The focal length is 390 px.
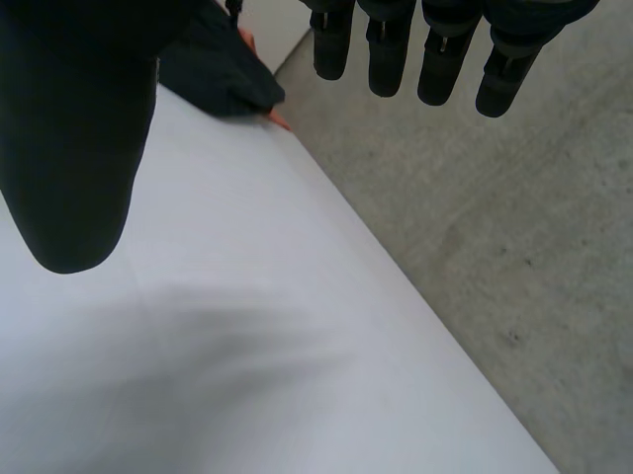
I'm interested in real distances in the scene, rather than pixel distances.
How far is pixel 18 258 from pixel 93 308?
0.04m

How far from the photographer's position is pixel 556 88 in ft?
2.02

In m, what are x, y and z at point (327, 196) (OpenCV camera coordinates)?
(0.027, -0.069, 0.711)

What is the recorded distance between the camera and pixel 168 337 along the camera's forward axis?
22.5 centimetres

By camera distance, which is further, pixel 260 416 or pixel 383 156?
pixel 383 156

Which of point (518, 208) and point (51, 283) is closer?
point (51, 283)

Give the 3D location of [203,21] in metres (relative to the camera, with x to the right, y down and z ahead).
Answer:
(-0.177, -0.344, 0.625)

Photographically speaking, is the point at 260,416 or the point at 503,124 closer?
the point at 260,416

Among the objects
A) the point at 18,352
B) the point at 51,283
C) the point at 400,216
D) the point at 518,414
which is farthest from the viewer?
the point at 400,216

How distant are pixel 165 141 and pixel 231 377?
0.27 m

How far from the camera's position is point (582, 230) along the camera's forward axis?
1.868 feet

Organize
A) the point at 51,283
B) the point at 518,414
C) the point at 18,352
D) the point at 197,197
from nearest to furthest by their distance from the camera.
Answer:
the point at 18,352 < the point at 51,283 < the point at 197,197 < the point at 518,414

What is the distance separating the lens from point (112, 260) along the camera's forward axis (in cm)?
23.6

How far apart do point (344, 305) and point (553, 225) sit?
387 mm

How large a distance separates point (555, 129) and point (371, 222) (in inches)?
13.44

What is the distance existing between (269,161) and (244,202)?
0.19m

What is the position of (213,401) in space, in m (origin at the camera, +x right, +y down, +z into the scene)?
(-0.055, 0.093, 0.214)

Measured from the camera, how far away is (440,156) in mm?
708

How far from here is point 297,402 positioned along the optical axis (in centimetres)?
26.0

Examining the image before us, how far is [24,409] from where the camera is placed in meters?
0.15

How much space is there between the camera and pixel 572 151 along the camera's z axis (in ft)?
1.94

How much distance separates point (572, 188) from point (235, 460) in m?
0.61

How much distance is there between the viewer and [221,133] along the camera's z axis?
0.54m
